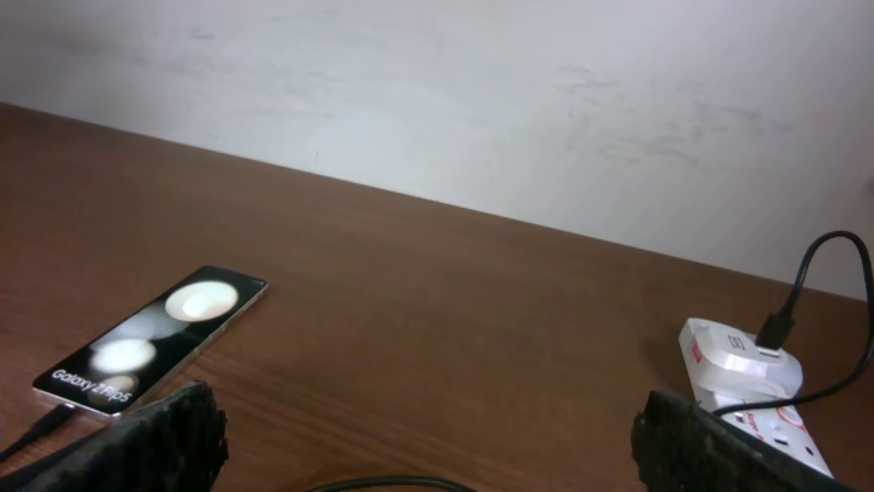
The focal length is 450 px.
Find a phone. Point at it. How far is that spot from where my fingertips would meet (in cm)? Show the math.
Where the fingertips would meet: at (432, 407), depth ≈ 9.5 cm
Phone: at (104, 377), depth ≈ 29.6 cm
Ahead = object depth - fingertip depth = 29.6 - 9.5 = 20.1 cm
Right of the fingertips ≈ -22.1 cm
Down from the fingertips ≈ 5.5 cm
Straight-line distance = sqrt(ahead^2 + right^2 + down^2) = sqrt(20.1^2 + (-22.1)^2 + 5.5^2) = 30.4 cm
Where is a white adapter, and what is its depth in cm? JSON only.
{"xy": [742, 373], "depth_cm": 31.4}
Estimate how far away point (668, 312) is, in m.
0.468
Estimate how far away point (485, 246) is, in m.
0.545
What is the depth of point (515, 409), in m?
0.325
